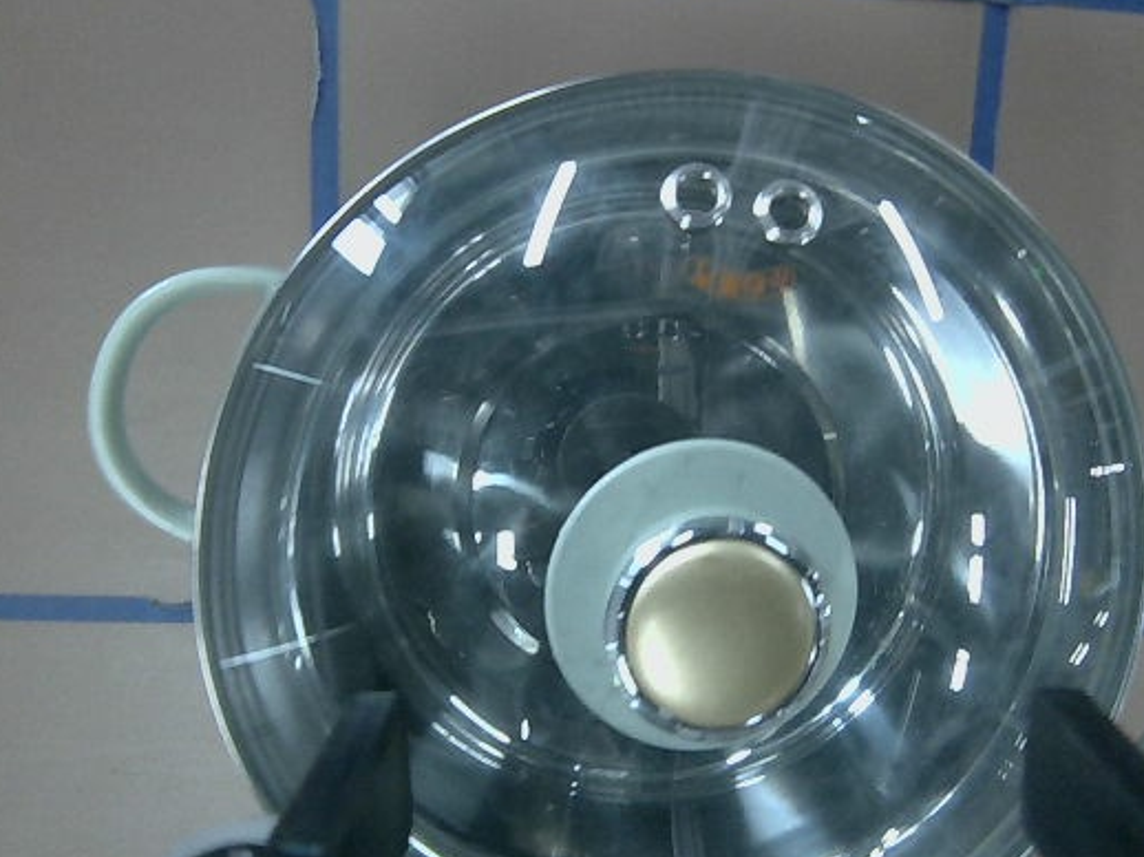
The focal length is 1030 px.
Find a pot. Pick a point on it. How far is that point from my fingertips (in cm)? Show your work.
Where the fingertips would meet: pixel (713, 722), depth ≈ 15.9 cm
Pot: pixel (740, 685), depth ≈ 19.9 cm
Ahead = object depth - fingertip depth = 19.9 - 15.9 = 4.0 cm
Right of the fingertips ≈ 0.8 cm
Down from the fingertips ≈ 0.3 cm
Total distance = √(ahead² + right² + down²) = √(4.0² + 0.8² + 0.3²) = 4.1 cm
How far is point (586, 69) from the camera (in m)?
0.366
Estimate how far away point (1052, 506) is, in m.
0.265
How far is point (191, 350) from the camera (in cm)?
37.1
